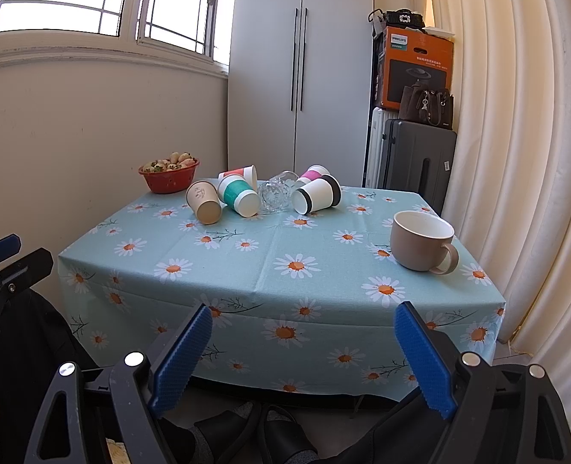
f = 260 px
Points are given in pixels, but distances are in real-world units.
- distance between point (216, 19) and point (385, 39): 1.11 meters.
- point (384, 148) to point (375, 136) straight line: 0.22 meters.
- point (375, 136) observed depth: 1.59 meters.
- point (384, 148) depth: 1.42 meters.
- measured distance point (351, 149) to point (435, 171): 0.69 meters.
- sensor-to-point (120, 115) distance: 0.79 meters.
